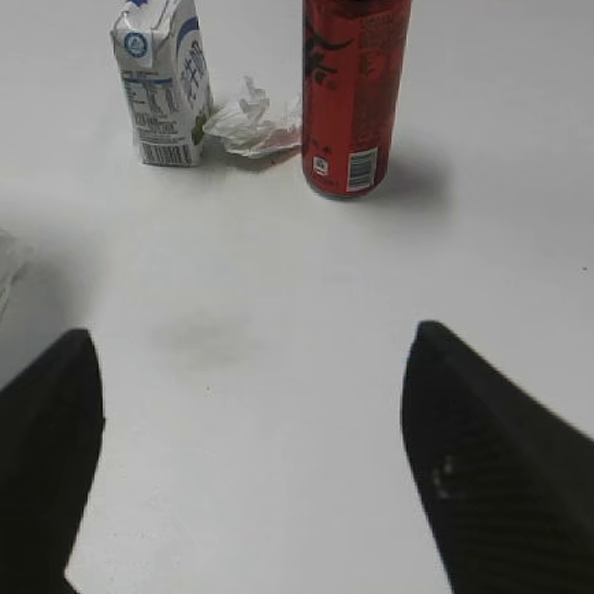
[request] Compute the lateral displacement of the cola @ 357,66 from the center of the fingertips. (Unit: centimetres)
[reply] Right: 5.8 centimetres.
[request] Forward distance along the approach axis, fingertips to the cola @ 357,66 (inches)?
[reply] 9.9 inches.
